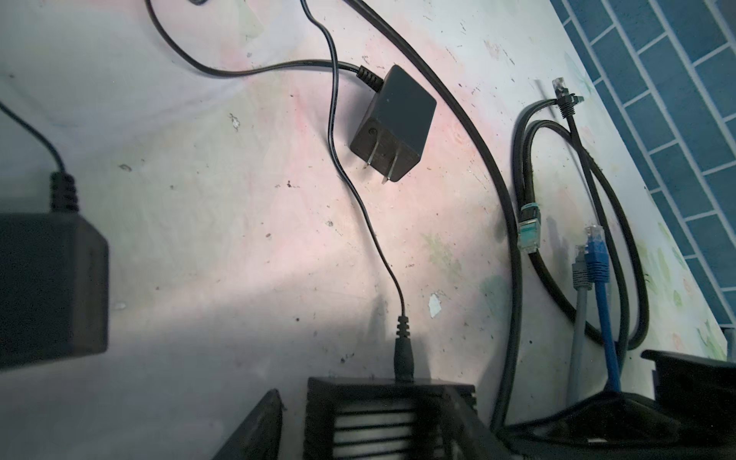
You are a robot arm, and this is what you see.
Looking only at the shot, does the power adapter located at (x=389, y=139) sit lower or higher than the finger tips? Higher.
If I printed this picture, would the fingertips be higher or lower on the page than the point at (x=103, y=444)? Higher.
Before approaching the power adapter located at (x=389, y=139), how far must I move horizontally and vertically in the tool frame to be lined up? Right 0.7 in, up 3.0 in.
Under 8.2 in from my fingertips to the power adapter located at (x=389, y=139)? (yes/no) Yes.
